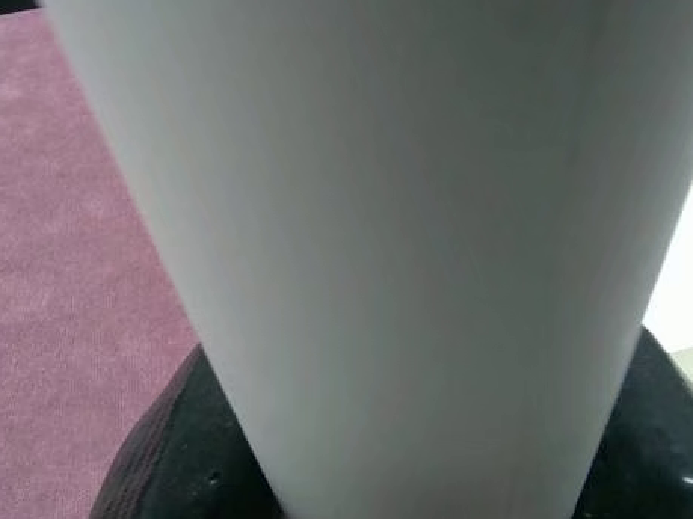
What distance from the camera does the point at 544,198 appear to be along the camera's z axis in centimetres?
4.8

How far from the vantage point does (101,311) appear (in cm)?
30.8

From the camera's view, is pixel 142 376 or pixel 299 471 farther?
pixel 142 376

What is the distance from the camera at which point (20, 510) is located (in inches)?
9.49

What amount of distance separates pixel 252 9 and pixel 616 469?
2.10 inches

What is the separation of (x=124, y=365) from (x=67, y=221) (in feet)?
0.405

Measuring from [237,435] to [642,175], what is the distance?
4.6cm

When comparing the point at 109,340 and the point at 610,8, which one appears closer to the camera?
the point at 610,8

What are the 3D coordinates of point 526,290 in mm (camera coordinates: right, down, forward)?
(15, 3, 53)

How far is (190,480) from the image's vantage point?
0.059m

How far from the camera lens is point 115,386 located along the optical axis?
27.6 centimetres

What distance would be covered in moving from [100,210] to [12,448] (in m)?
0.153

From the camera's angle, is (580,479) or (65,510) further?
(65,510)

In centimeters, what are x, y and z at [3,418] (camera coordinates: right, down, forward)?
(-15.1, 7.0, 27.0)

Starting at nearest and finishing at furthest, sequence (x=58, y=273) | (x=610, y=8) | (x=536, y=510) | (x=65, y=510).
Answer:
(x=610, y=8)
(x=536, y=510)
(x=65, y=510)
(x=58, y=273)

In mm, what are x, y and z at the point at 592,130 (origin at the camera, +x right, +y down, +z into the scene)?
(18, -10, 46)

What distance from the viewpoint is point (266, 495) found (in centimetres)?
6.5

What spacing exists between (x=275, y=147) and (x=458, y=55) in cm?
1.5

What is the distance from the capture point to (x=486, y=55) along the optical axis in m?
0.043

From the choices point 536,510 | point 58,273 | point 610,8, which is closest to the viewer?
point 610,8

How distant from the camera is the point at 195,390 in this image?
2.71 inches

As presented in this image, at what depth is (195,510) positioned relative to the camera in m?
0.058

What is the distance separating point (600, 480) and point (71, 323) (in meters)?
0.292
